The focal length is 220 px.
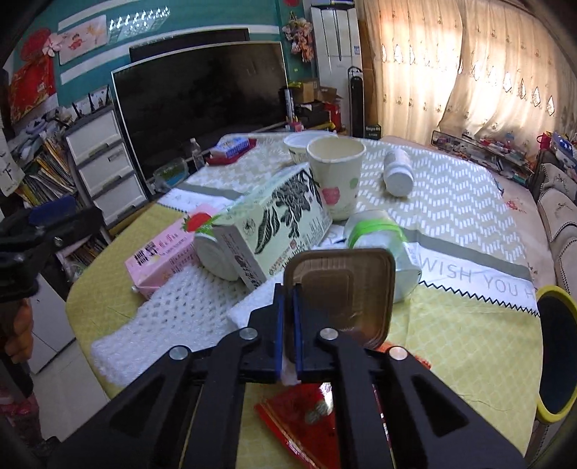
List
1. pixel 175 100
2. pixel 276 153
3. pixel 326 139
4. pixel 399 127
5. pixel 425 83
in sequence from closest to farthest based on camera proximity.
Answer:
pixel 326 139 → pixel 276 153 → pixel 175 100 → pixel 425 83 → pixel 399 127

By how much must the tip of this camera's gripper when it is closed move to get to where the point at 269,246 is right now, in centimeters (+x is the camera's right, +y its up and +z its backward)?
(-1.3, 2.9, -3.2)

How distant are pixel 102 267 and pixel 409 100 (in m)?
2.971

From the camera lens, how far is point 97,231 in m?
0.107

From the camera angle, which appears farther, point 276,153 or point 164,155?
point 164,155

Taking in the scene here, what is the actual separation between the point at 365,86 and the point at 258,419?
2.841 m

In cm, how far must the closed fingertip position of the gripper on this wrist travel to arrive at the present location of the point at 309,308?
3.5

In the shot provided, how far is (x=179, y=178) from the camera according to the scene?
4.063ft

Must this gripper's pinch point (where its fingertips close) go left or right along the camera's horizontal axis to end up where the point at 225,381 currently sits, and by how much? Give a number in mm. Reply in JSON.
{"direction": "left", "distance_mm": 19}

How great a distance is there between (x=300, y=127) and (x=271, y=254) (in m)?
1.903

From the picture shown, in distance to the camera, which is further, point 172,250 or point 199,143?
point 199,143

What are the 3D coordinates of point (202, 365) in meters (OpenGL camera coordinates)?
(-0.029, -0.045, -0.064)

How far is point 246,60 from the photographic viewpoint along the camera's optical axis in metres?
1.369

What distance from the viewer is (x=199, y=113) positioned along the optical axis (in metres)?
1.361

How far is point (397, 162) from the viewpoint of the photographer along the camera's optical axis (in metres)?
0.270

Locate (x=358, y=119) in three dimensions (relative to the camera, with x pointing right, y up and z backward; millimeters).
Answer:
(784, 1265, -2088)

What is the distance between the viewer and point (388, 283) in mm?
119

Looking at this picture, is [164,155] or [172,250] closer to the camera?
[172,250]

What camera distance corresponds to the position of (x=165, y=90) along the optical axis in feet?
3.550

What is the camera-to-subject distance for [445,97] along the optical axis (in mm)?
1664

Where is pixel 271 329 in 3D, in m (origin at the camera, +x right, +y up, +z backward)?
(-0.006, -0.037, -0.082)

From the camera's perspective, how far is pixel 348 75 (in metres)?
1.805

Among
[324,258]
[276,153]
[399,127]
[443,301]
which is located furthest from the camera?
[399,127]

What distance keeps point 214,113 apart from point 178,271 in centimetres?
164.2

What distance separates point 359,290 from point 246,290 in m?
0.101

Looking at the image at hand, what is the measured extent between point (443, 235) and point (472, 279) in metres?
0.068

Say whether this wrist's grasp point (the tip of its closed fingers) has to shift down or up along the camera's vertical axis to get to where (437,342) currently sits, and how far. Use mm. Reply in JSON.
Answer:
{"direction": "down", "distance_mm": 49}
